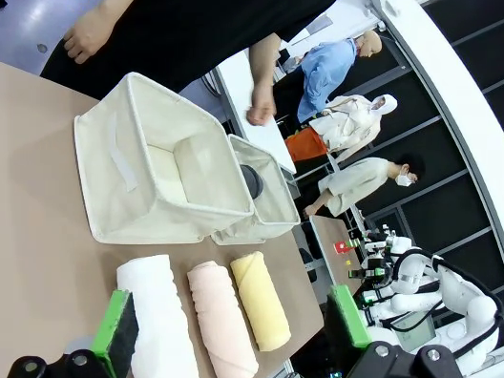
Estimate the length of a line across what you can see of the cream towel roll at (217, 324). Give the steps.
True span: about 7.6 cm
Endpoints: (200, 330), (243, 315)
Span in pixels = sqrt((243 - 200)^2 + (330 - 315)^2) = 46 px
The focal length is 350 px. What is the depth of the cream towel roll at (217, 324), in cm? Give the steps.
Distance from the camera = focal length * true span / span in pixels = 350 * 7.6 / 46 = 57.8 cm
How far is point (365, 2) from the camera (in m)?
3.284
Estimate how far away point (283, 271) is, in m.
1.014
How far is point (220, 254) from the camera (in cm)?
73.4
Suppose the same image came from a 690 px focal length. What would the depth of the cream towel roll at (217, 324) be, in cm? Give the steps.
Distance from the camera = focal length * true span / span in pixels = 690 * 7.6 / 46 = 114.0 cm
